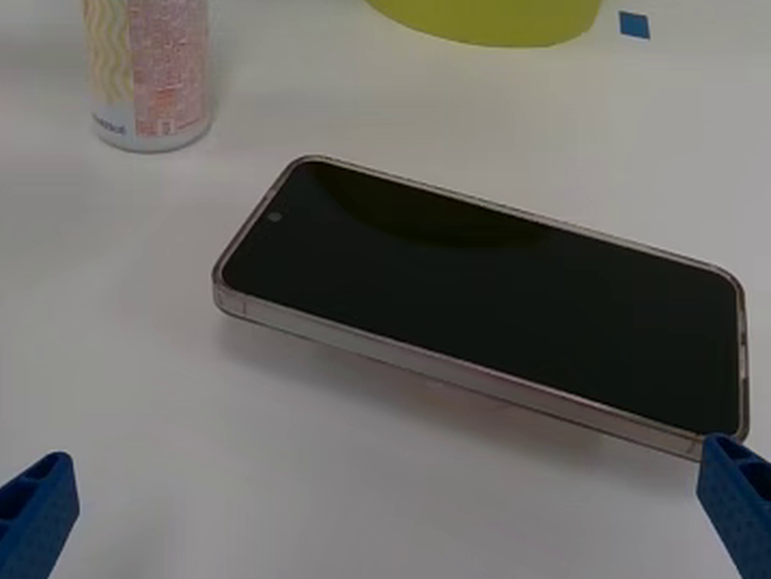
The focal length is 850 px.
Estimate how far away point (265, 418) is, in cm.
26.4
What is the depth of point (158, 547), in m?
0.226
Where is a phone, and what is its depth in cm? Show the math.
Position in the image: (606, 334)
Edges: (246, 222), (747, 376)
Apparent size = sqrt((747 - 246)**2 + (376 - 222)**2) = 524 px
Physical size ~ 16.2 cm
Distance from the camera = focal length * physical size / apparent size = 850 * 16.2 / 524 = 26.3 cm
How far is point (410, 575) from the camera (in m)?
0.228
